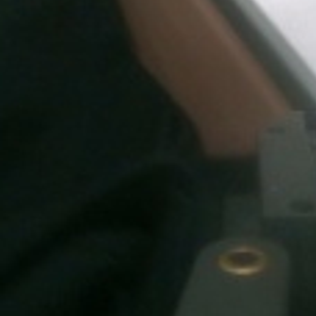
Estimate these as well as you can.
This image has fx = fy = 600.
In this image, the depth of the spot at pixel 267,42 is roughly 5.7 inches.
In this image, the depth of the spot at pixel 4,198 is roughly 8.2 inches.
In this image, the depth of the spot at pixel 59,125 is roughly 8.8 inches.
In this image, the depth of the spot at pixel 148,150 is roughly 8.7 inches.
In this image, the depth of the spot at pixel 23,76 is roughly 9.1 inches.
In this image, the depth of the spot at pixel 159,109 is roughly 9.1 inches.
